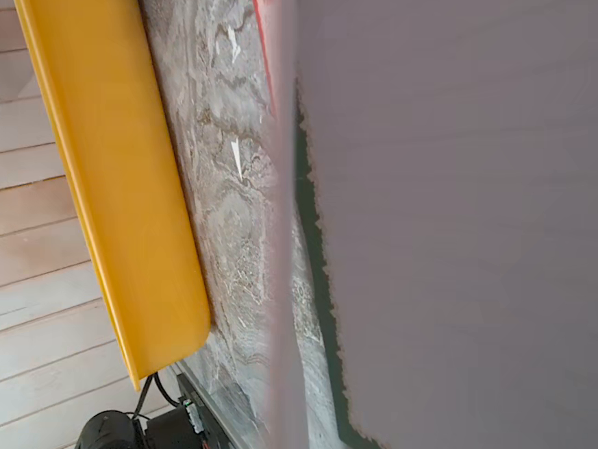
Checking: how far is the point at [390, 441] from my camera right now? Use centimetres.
16.5
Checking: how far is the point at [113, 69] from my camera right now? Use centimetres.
29.3
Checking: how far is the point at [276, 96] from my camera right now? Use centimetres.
17.0
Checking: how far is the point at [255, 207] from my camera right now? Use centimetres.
22.8
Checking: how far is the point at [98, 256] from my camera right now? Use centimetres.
29.0
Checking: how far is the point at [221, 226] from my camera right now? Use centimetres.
28.3
